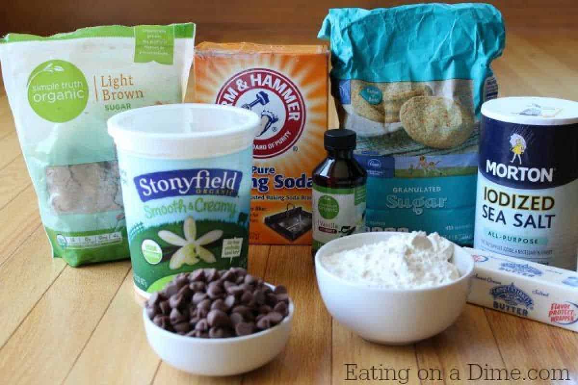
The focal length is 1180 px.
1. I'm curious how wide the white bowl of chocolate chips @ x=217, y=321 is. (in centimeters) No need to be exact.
Around 10 centimetres
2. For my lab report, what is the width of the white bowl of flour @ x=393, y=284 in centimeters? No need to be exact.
Around 11 centimetres
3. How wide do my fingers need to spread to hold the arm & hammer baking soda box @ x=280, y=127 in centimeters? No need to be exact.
Around 12 centimetres
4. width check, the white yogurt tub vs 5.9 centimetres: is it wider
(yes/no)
Yes
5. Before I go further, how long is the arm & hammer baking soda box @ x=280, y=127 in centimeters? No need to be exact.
Around 18 centimetres
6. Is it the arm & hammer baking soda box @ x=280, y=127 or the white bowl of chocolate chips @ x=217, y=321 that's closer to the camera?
The white bowl of chocolate chips
